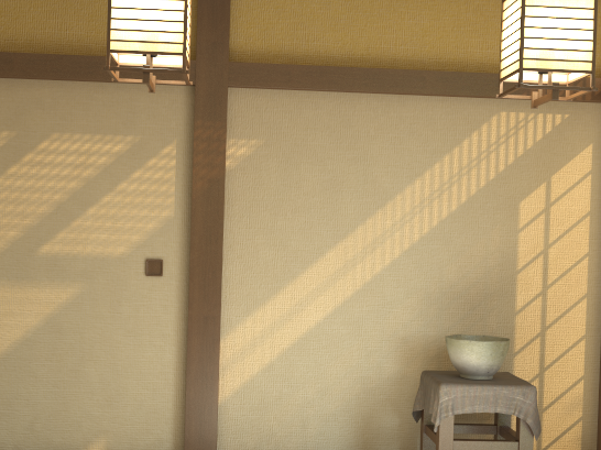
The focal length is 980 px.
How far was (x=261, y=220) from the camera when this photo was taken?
5.80m

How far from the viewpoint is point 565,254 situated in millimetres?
5921

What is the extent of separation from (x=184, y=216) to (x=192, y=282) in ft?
1.31

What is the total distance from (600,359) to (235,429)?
226cm

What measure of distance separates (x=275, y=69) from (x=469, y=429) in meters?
2.39

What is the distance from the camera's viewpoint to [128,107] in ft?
18.9

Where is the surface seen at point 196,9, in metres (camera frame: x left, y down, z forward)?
(0.61, -1.27, 5.78)

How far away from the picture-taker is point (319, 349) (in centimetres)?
582

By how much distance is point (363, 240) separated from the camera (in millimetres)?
5839

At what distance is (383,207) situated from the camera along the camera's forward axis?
19.2 feet

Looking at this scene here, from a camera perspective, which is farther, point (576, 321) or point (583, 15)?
point (576, 321)

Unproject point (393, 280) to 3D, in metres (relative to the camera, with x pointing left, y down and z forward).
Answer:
(-0.56, 0.33, 5.85)

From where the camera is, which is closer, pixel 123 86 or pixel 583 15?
pixel 583 15

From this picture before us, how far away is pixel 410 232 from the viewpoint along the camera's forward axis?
5858mm

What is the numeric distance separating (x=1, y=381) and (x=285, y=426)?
5.55 ft

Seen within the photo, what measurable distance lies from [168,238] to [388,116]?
1494 millimetres

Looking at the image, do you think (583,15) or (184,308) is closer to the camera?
(583,15)

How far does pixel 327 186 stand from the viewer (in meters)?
5.83

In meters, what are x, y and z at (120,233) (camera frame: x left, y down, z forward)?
(1.06, 0.05, 5.75)

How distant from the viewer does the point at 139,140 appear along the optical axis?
5760 mm

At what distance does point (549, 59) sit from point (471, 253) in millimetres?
3167
